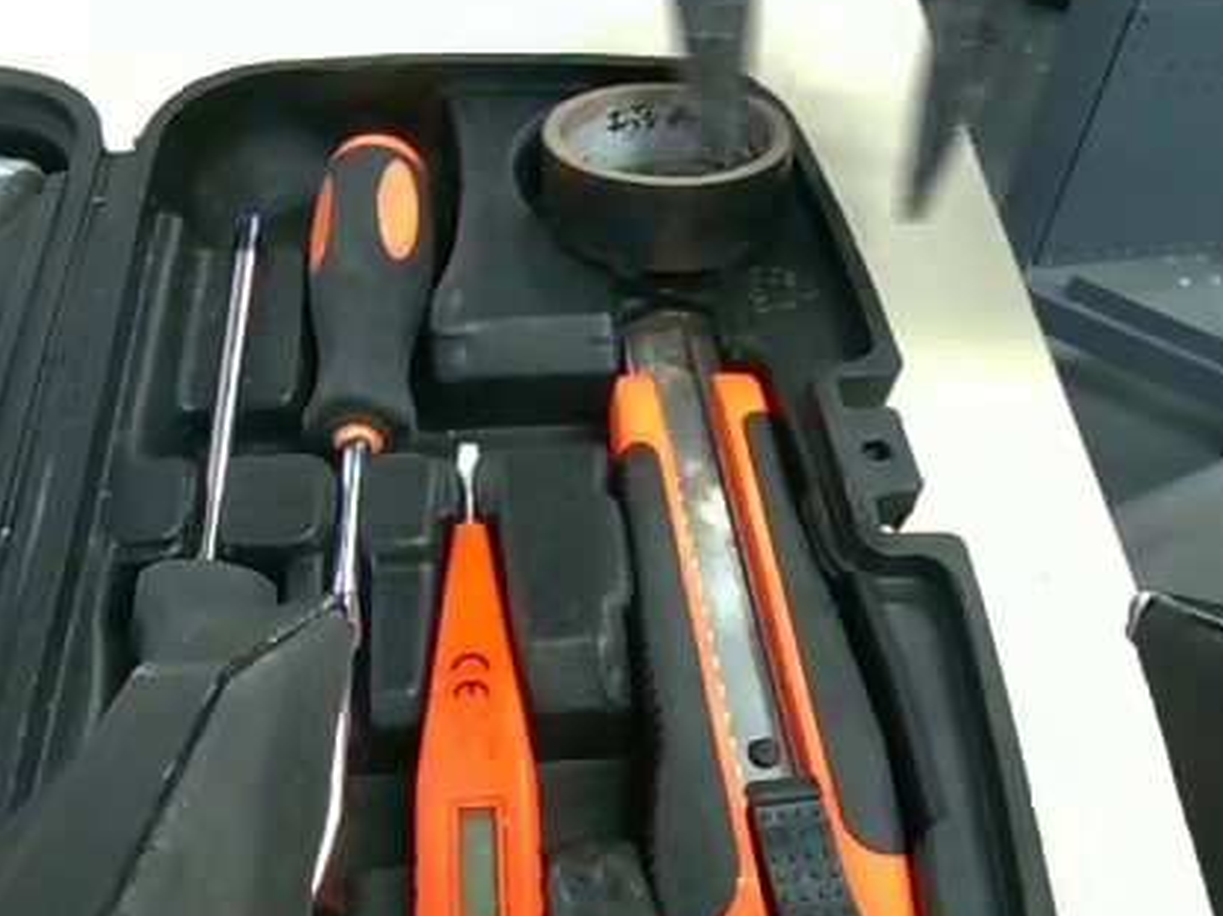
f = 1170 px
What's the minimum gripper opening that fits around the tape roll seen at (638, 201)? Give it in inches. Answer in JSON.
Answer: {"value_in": 1.9}
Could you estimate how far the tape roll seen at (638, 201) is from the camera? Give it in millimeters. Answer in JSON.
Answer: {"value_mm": 225}
